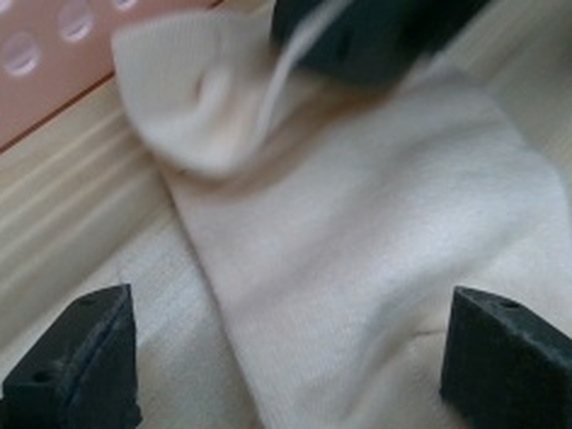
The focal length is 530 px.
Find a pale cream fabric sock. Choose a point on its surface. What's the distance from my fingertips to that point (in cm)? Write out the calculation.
Where the fingertips would meet: at (289, 325), depth ≈ 11.4 cm
Pale cream fabric sock: at (393, 202), depth ≈ 9.9 cm
Ahead = object depth - fingertip depth = 9.9 - 11.4 = -1.5 cm
Right of the fingertips ≈ 1.8 cm
Down from the fingertips ≈ -2.4 cm
Straight-line distance = √(ahead² + right² + down²) = √((-1.5)² + 1.8² + (-2.4)²) = 3.4 cm
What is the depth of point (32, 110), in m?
0.126
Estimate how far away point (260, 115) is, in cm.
11.1
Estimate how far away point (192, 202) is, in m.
0.123
